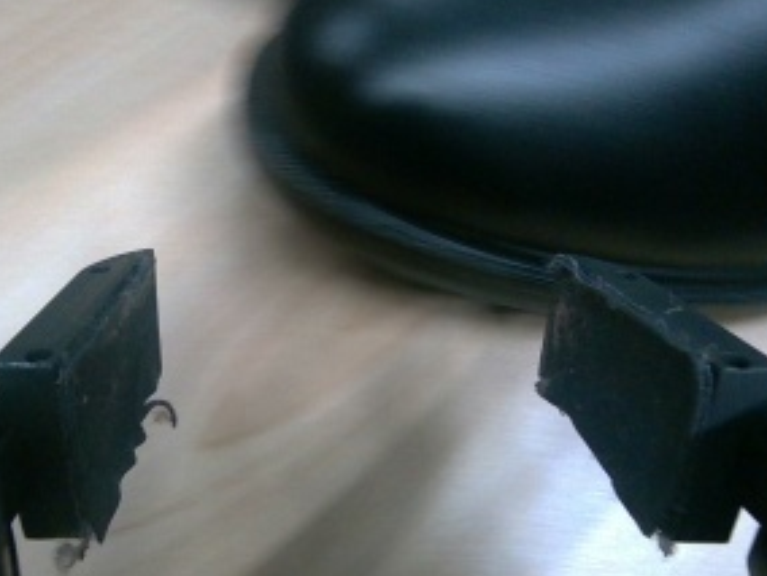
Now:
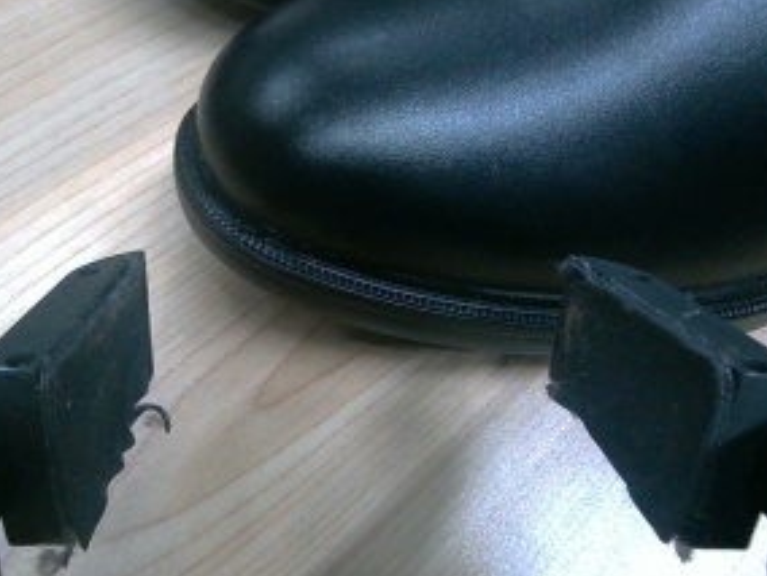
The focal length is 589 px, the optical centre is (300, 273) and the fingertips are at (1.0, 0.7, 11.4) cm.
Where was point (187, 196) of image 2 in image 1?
[254, 131]
